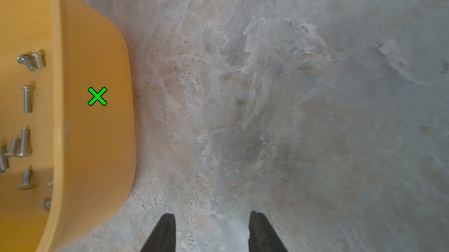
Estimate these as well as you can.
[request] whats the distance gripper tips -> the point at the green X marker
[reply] 8.6cm
